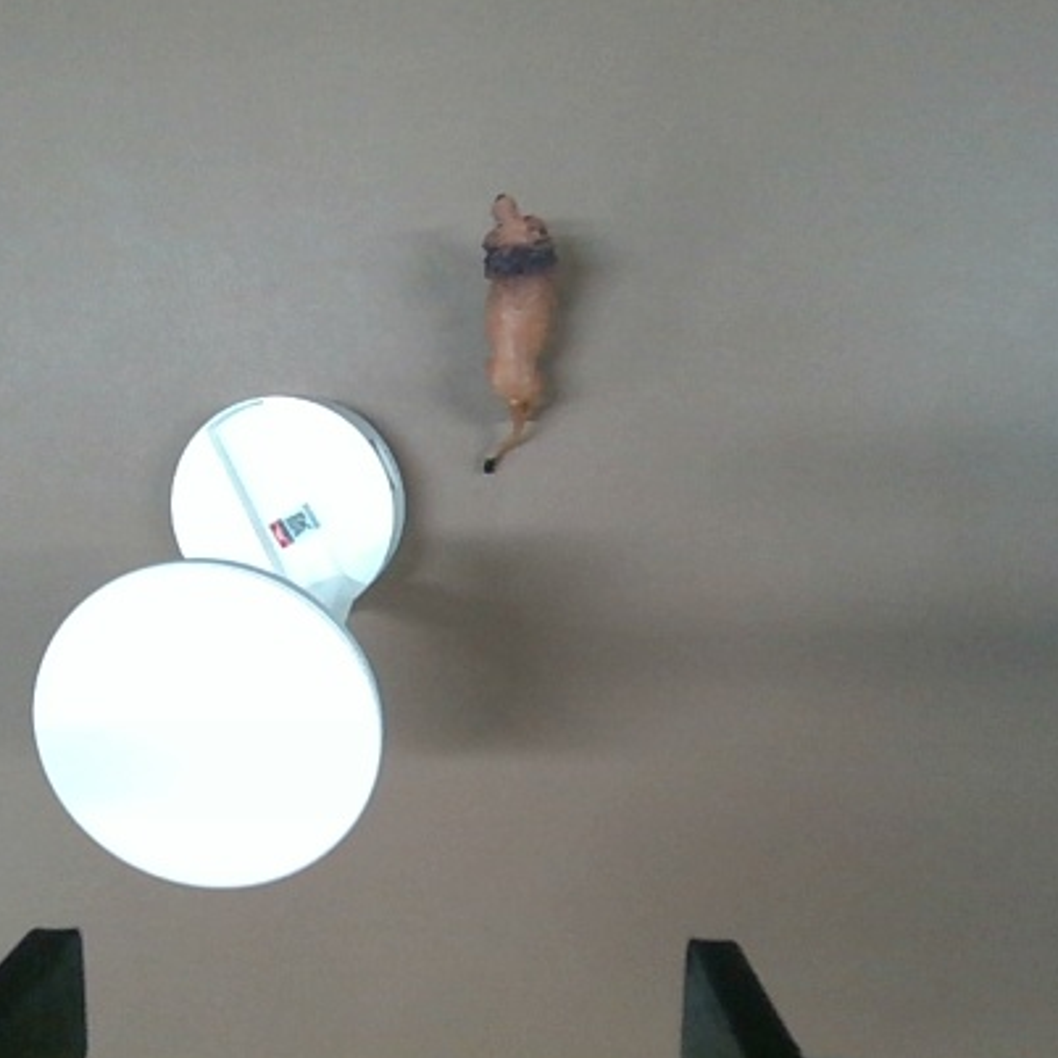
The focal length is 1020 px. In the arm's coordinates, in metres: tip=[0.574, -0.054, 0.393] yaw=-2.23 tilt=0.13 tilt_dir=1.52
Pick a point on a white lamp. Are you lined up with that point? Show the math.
White lamp: pixel (206, 696)
Where the gripper would land: (511, 608)
Offset right in the image ≈ -0.087 m
Offset up in the image ≈ 0.009 m (as if seen from straight overhead; perspective puts the point's pixel below the landing spot)
Image right, in the arm's axes = (cos(yaw), sin(yaw)) = (cos(-2.23), sin(-2.23)) = (-0.612, -0.790)
Image up, in the arm's axes = (-sin(yaw), cos(yaw)) = (0.790, -0.612)
Move = offset right × image right + offset up × image up = -0.087 × (-0.612, -0.790) + 0.009 × (0.790, -0.612) = (0.060, 0.063) m
Target = tip + move = (0.574, -0.054) + (0.060, 0.063) = (0.634, 0.009) m
Length of the move = √(0.060² + 0.063²) = 0.087 m
Lined up (within 0.02 m)? 0.087 ≥ 0.02, so no
